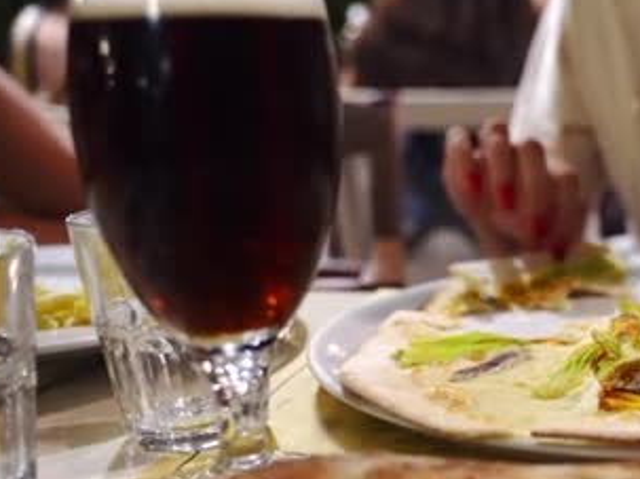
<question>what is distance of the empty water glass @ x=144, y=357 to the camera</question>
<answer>The empty water glass @ x=144, y=357 sits about 68.8 cm away.</answer>
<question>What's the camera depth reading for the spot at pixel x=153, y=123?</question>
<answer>55.2 cm or so.</answer>
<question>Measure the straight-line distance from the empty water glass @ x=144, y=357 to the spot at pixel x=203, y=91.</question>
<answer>approx 17.0 cm</answer>
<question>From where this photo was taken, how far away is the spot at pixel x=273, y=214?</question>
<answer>Close to 56.7 cm.</answer>
